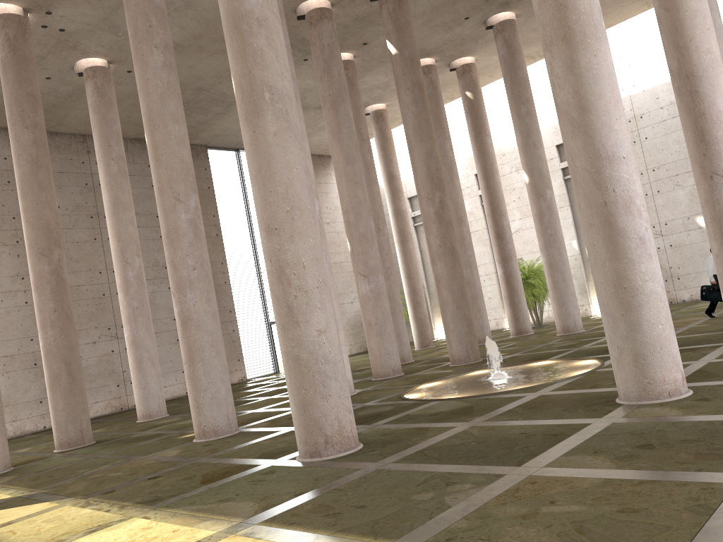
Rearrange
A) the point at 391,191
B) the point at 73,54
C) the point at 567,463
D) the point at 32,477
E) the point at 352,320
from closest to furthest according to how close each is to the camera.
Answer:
the point at 567,463 → the point at 32,477 → the point at 73,54 → the point at 391,191 → the point at 352,320

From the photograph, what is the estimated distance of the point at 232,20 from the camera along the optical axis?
8.32 meters

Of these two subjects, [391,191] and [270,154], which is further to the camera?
[391,191]

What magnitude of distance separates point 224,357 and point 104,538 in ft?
19.0

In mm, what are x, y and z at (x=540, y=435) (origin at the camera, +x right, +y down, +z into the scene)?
(1967, 1812, 6882)

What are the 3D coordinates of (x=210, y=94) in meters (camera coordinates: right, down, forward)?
(-5.39, -6.27, 22.30)

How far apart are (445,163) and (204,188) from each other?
35.7 ft

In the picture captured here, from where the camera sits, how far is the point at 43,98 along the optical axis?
2009cm

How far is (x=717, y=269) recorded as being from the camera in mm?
10512

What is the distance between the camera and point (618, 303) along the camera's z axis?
25.1 ft

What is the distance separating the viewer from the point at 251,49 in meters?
8.22

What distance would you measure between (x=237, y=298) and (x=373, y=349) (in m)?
12.5

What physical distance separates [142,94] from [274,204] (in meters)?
5.54

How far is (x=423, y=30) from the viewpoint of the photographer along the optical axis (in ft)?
67.0

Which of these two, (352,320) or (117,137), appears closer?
(117,137)

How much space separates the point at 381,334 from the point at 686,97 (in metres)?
9.05

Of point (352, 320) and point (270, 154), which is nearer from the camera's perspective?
point (270, 154)

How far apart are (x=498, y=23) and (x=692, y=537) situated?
19427 millimetres

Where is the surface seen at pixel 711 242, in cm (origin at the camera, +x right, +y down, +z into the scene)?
(589, -48, 1055)

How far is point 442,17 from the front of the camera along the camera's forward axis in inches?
776

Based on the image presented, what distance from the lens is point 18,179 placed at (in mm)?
14539

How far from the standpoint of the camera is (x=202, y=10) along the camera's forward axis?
54.7 feet

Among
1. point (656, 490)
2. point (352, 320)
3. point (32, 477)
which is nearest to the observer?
point (656, 490)
